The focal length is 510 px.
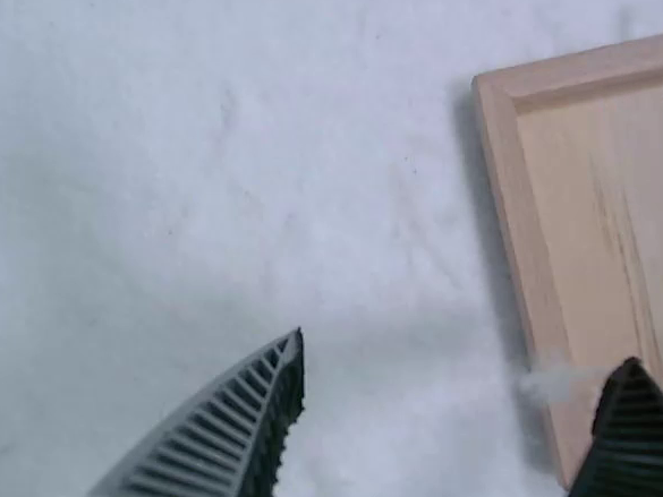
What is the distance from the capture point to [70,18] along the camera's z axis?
0.172 m

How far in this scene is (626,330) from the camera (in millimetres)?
139

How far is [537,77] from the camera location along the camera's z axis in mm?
144

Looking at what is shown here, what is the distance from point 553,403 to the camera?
13.6 cm

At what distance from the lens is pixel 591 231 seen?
143mm

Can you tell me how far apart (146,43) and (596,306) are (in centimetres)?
15.8

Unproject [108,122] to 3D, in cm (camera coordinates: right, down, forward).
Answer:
(-7.2, -4.0, 16.6)

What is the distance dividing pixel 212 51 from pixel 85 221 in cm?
6.7

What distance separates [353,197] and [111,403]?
97 mm

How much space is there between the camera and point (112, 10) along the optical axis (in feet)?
0.558

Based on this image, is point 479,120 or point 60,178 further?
point 60,178

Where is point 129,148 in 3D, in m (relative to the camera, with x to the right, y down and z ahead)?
(-0.064, -0.032, 0.164)

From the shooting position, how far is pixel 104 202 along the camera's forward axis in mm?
164

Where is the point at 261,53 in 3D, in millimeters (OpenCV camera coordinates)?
(-22, -61, 162)

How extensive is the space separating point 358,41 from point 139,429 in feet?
0.445

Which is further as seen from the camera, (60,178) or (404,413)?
(60,178)

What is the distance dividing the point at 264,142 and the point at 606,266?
0.345 feet

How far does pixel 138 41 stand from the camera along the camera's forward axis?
0.550 feet

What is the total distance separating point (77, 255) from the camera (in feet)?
0.535

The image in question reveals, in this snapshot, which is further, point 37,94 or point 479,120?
point 37,94

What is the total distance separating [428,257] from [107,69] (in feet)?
0.391
